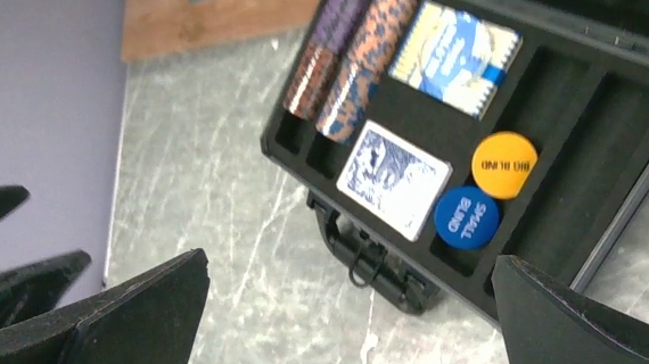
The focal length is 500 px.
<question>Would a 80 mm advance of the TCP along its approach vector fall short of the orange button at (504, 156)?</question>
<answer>Yes</answer>
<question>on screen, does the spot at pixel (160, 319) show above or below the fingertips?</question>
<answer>Below</answer>
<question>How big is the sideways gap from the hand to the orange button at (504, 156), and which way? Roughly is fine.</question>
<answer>Right 106 mm</answer>
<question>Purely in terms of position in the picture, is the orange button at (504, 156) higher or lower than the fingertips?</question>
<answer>Higher</answer>
